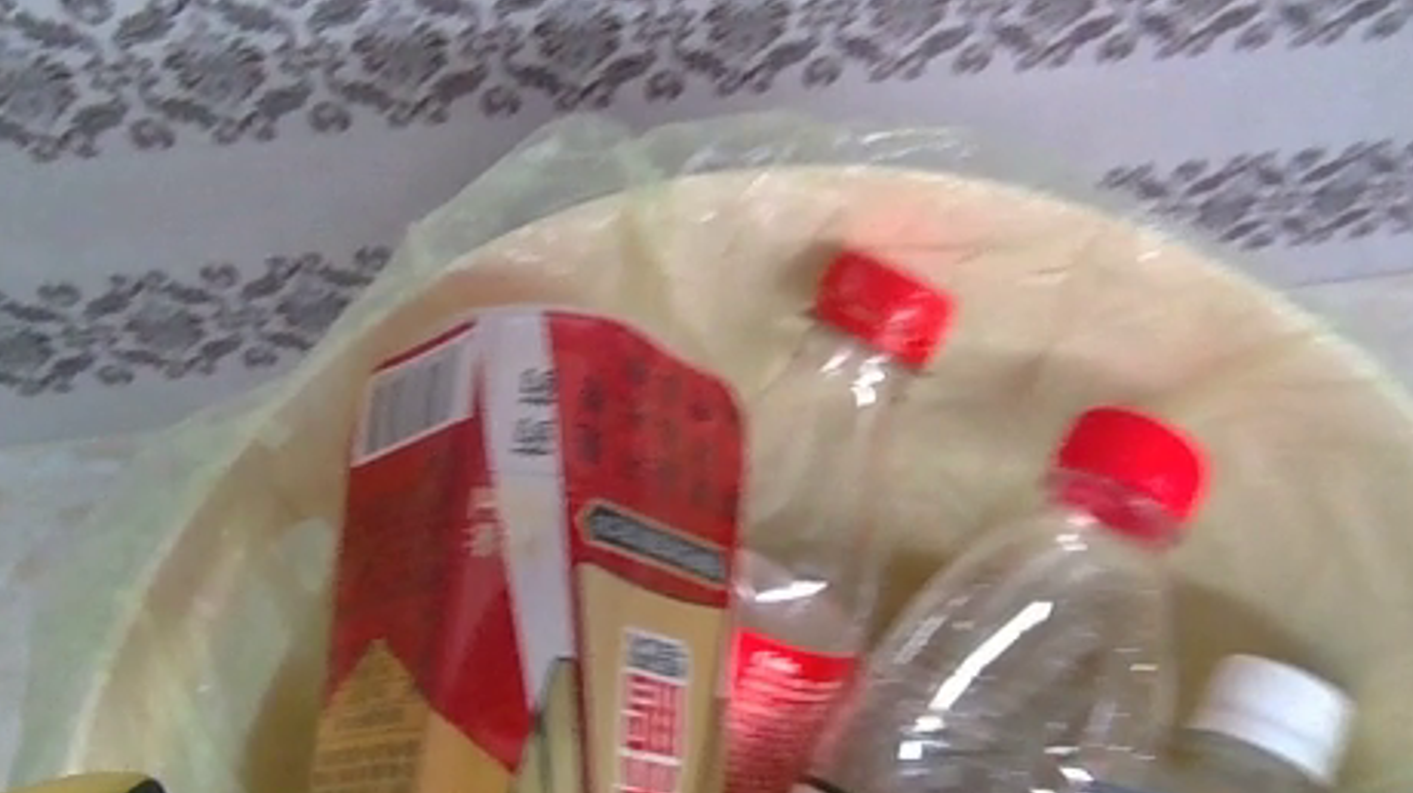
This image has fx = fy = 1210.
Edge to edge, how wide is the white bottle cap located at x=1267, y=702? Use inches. 0.8 inches
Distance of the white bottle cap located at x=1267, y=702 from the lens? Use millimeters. 269 millimeters
